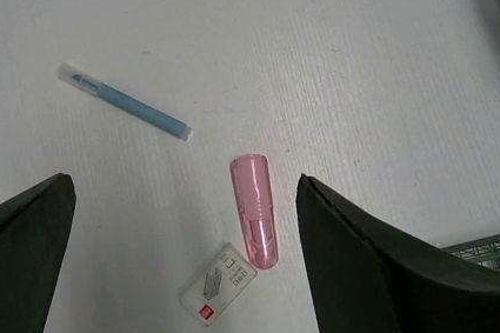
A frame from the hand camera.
To slide the blue pen near (68,74) to the nearest side edge of the photo, which way should it move, left or right?
left
After mirroring the image horizontally, which of the two has the larger x coordinate, the pink cap near (248,170) or the blue pen near (68,74)?
the blue pen
